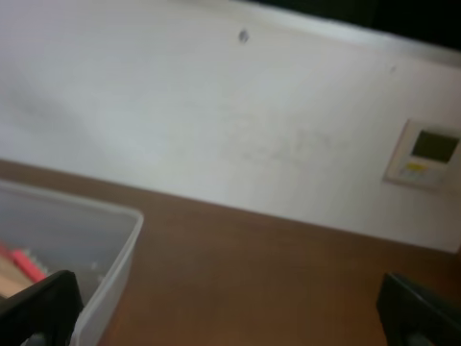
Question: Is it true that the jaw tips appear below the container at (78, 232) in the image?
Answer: yes

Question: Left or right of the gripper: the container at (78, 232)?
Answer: left

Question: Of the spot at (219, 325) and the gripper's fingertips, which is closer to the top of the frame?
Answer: the gripper's fingertips

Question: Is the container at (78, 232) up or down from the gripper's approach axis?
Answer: down

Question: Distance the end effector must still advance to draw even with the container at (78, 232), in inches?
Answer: 9.9

